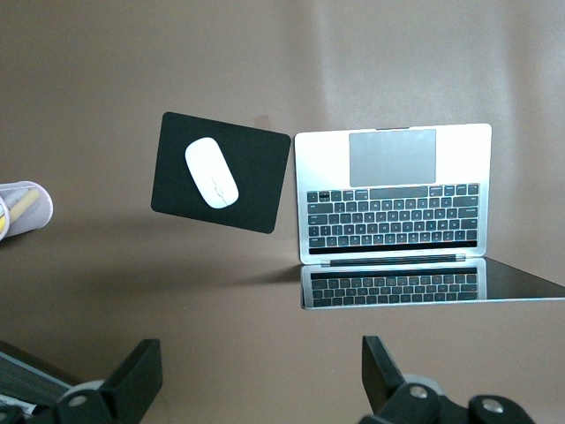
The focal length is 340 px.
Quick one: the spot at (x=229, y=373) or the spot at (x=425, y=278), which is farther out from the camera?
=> I think the spot at (x=229, y=373).
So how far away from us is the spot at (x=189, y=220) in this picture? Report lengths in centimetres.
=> I'd say 55.9 cm.
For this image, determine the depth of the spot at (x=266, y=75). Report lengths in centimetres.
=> The camera is 52.1 cm from the spot at (x=266, y=75).
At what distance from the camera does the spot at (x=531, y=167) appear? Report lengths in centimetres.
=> The depth is 53.1 cm.
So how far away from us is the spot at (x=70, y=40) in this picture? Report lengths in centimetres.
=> Close to 52.0 cm.
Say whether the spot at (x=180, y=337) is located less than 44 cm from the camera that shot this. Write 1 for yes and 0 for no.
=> 0
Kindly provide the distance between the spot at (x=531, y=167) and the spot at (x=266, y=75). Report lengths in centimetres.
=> 43.6 cm
